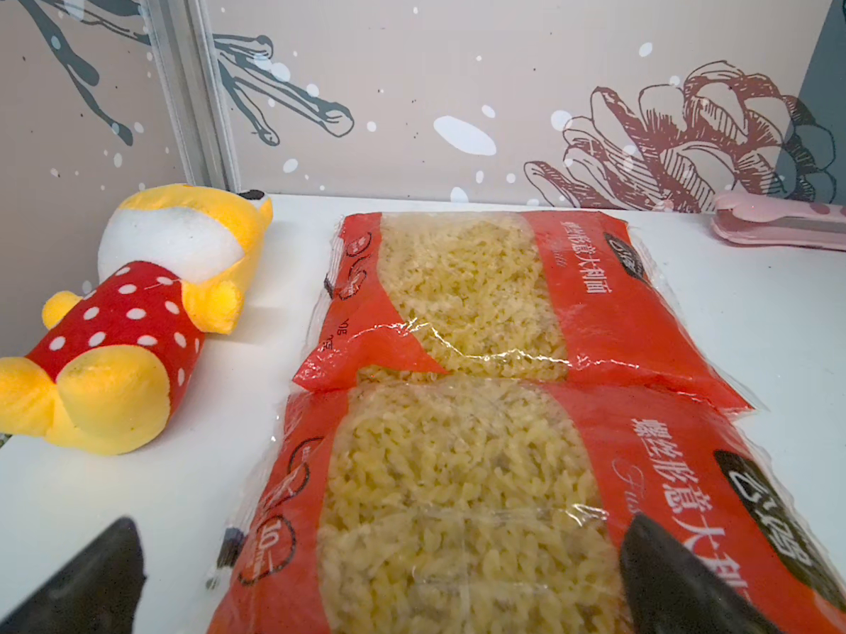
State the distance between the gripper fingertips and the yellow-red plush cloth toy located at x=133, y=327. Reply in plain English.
Around 187 millimeters to the yellow-red plush cloth toy located at x=133, y=327.
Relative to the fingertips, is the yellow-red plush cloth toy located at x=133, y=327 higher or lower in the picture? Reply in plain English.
The yellow-red plush cloth toy located at x=133, y=327 is higher in the picture.
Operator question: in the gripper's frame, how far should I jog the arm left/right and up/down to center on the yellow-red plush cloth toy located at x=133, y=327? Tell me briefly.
Go 118 millimeters left and 45 millimeters down.
